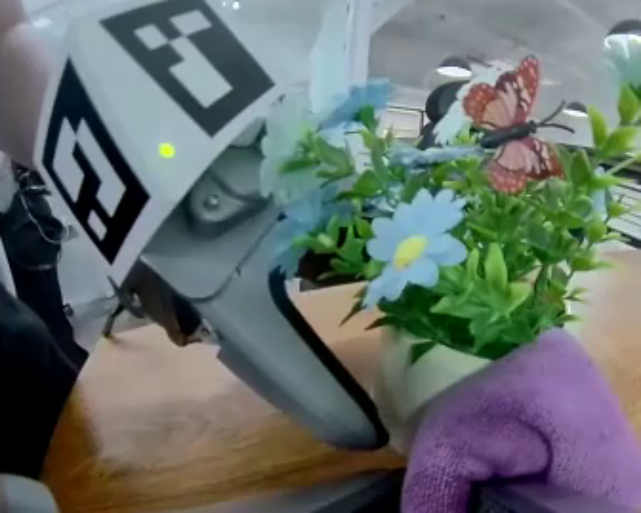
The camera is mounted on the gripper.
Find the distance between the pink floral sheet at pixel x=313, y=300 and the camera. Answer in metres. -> Not in the image.
Point to the purple terry cloth, then give the depth in metres. -> x=521, y=428, 0.063 metres
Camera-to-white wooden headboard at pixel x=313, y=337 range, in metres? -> Not in the image.
